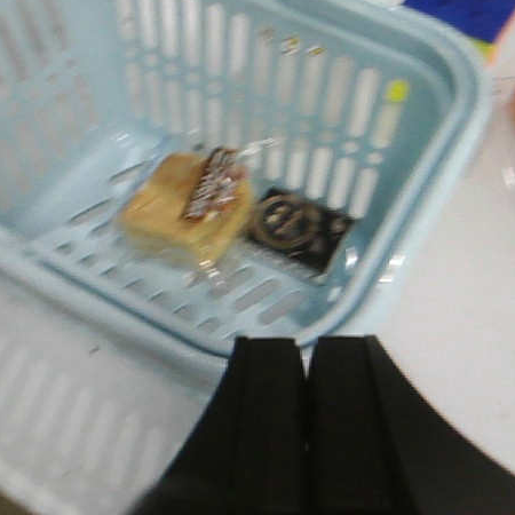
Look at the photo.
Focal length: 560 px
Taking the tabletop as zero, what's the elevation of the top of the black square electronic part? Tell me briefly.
It reaches 3.1 centimetres.
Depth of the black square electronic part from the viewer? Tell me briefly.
Estimated at 42.4 centimetres.
